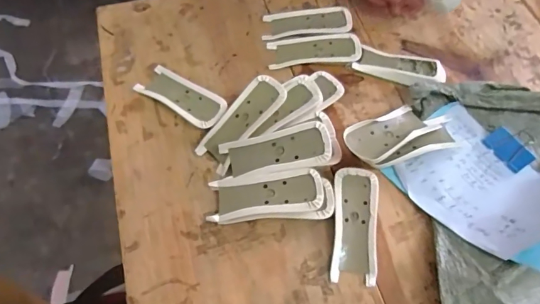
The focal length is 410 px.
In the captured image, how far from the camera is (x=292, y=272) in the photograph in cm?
40.4

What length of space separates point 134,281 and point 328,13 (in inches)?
16.36

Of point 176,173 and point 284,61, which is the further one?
point 284,61

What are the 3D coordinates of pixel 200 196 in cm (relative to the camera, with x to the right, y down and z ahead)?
(-7.4, 4.8, 43.9)

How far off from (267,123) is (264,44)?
14.9 cm

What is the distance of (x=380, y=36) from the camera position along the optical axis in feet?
1.855

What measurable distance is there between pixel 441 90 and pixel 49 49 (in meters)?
1.290

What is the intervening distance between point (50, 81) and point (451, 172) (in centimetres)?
134.4

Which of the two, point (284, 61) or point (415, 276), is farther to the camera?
point (284, 61)

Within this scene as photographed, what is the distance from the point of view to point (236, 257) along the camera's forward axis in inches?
16.06

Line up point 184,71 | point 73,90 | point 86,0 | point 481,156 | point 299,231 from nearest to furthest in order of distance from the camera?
point 299,231
point 481,156
point 184,71
point 73,90
point 86,0

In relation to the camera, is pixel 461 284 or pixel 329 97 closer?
pixel 461 284

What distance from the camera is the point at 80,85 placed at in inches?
53.60

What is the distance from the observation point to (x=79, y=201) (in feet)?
3.819

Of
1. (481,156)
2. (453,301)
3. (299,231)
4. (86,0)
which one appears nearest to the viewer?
(453,301)

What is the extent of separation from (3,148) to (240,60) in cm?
103.6

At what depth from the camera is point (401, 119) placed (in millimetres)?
468

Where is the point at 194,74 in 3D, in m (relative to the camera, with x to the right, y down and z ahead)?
(-0.096, -0.099, 0.524)

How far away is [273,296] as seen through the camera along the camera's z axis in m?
0.389

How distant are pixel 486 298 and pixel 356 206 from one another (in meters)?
0.142

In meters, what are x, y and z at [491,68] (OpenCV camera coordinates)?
(0.295, -0.111, 0.545)

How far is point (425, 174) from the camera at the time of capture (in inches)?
17.90

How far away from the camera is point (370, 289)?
1.309 ft
